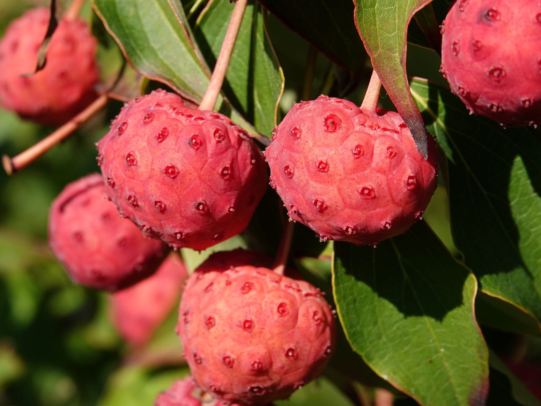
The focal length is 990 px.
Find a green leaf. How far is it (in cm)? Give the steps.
Location: (204, 254)
Edge pixels: (184, 261), (244, 240)
Span in pixels = √((244 - 184)² + (261 - 240)²) = 64 px
Real span ≈ 1.0 cm
Depth = focal length · real span / span in pixels = 990 · 1.0 / 64 = 15.5 cm
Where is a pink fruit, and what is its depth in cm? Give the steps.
Location: (349, 171)
Edge pixels: (273, 139), (427, 202)
Span in pixels = √((427 - 273)² + (202 - 139)²) = 166 px
Real span ≈ 2.0 cm
Depth = focal length · real span / span in pixels = 990 · 2.0 / 166 = 11.9 cm
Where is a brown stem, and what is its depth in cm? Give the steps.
Location: (52, 138)
Edge pixels: (5, 170), (108, 98)
Span in pixels = √((108 - 5)² + (170 - 98)²) = 126 px
Real span ≈ 1.9 cm
Depth = focal length · real span / span in pixels = 990 · 1.9 / 126 = 14.9 cm
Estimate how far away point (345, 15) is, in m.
0.13
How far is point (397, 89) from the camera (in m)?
0.12
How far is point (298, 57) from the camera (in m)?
0.17
